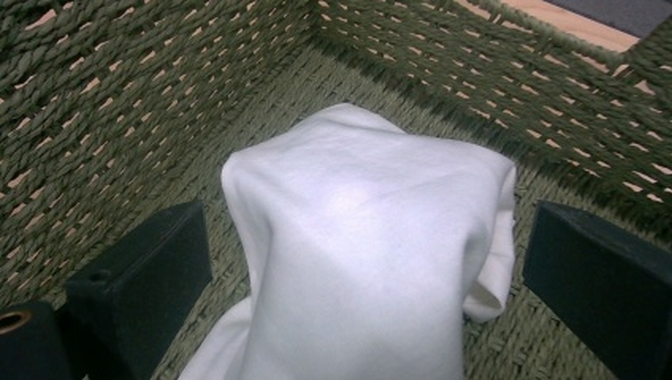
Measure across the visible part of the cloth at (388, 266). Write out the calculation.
True span ≈ 11.5 cm
Edges: (239, 236), (508, 291)
Span in pixels = sqrt((508 - 239)^2 + (291 - 236)^2) = 275 px
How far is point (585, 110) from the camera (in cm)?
16.7
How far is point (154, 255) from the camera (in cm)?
6.7
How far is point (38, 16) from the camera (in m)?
0.109
